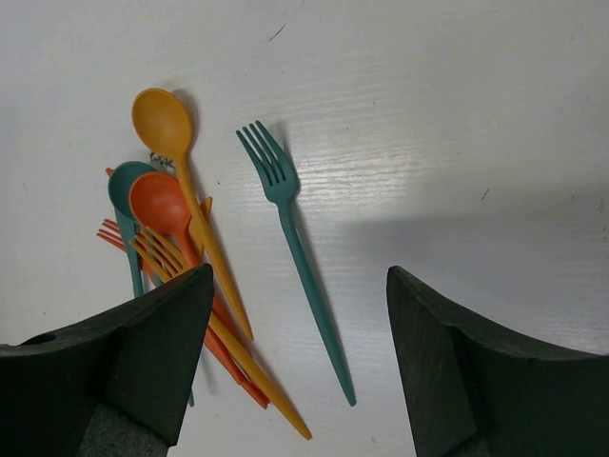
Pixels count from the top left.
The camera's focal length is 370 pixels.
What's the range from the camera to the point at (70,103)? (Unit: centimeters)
29.0cm
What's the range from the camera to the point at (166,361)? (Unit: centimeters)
10.4cm
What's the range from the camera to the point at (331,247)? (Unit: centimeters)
21.7cm
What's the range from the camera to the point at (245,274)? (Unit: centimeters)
24.6cm
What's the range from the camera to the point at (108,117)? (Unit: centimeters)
27.6cm
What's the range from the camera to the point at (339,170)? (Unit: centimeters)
20.7cm
